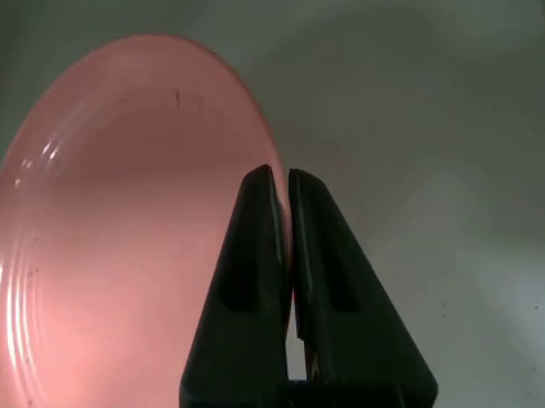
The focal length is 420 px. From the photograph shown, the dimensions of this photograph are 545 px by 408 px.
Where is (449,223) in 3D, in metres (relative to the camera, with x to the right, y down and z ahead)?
(0.093, 0.010, 0.229)

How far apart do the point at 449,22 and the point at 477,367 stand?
0.251 metres

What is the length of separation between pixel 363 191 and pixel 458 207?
5.1 centimetres

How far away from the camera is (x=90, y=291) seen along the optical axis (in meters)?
0.179

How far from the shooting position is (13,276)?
0.184m

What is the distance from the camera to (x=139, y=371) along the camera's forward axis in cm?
16.3

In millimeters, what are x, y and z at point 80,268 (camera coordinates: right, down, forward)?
(-84, 28, 182)

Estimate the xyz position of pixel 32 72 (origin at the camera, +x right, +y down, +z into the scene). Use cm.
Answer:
(-23.8, -13.1, 40.6)

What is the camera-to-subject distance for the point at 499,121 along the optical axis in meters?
0.263

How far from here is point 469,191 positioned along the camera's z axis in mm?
238

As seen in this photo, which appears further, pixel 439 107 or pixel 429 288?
pixel 439 107

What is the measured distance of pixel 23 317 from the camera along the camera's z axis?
0.593 ft

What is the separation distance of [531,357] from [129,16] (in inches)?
17.52

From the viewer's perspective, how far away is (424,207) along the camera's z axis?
23.7 cm

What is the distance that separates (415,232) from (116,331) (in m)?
0.155

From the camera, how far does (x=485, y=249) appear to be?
0.216 metres

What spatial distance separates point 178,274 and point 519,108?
0.230m

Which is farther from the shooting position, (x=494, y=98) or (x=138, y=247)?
(x=494, y=98)

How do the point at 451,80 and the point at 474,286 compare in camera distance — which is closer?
the point at 474,286

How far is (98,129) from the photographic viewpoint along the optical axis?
0.177 meters

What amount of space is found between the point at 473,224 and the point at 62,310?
20.3 cm
